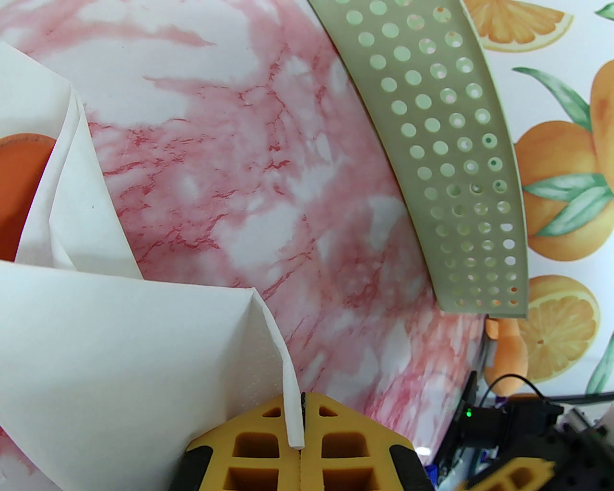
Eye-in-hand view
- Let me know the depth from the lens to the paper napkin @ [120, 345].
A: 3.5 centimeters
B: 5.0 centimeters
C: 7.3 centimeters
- B
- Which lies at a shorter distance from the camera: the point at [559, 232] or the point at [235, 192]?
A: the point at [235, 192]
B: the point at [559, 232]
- A
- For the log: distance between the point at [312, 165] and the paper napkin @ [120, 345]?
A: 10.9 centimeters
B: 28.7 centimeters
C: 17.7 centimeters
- A
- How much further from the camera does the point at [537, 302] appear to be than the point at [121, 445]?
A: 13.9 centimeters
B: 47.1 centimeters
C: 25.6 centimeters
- B
